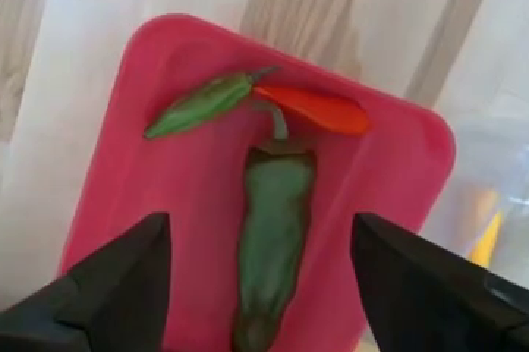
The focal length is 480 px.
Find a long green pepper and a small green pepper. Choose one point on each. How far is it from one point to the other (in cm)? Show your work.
Long green pepper: at (268, 239), depth ≈ 21.5 cm
Small green pepper: at (202, 103), depth ≈ 21.9 cm
Difference in the image plane ≈ 6.9 cm
Depth difference = 21.9 − 21.5 = 0.4 cm
Total distance = √(difference in the image plane² + depth difference²) = √(6.9² + 0.4²) = 6.9 cm
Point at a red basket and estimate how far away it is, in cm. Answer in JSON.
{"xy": [170, 165], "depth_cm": 24.0}
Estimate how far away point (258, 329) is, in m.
0.24
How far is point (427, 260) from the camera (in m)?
0.08
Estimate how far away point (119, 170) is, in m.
0.23
